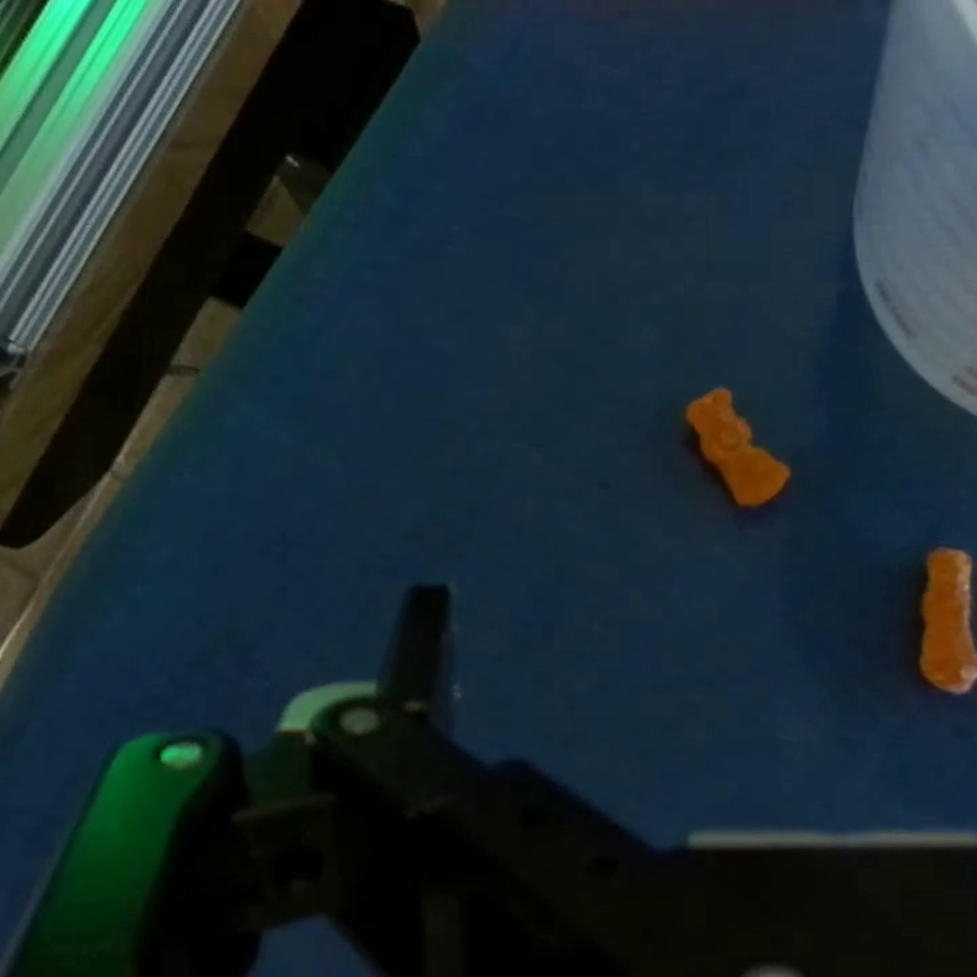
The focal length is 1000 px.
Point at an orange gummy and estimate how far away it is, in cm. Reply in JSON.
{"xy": [950, 666], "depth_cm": 21.9}
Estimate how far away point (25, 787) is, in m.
0.232
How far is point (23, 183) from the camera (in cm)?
32.7
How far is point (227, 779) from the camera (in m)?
0.104
